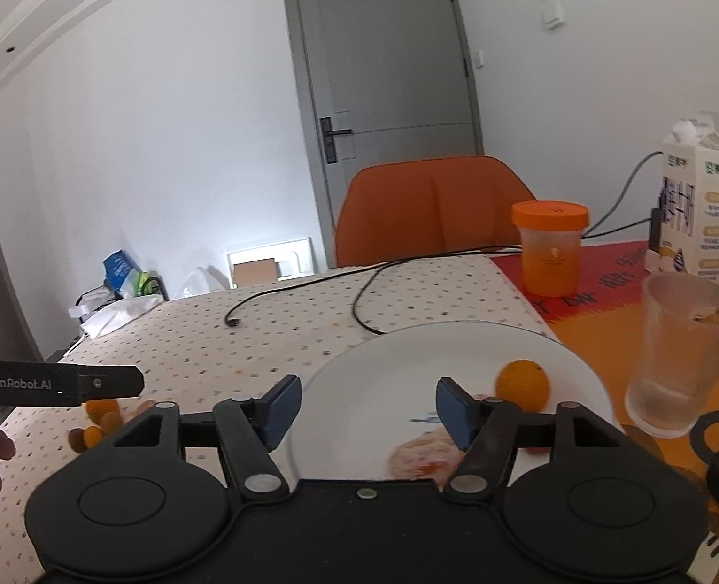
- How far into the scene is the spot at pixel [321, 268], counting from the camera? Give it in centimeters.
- 186.3 cm
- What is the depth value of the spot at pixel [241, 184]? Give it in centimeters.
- 170.3 cm
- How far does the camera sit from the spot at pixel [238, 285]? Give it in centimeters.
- 181.6 cm
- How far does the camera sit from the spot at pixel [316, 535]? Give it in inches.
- 1.7 in
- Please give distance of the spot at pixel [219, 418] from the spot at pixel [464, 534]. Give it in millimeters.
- 64 mm
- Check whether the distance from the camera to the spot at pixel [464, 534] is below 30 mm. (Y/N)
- N
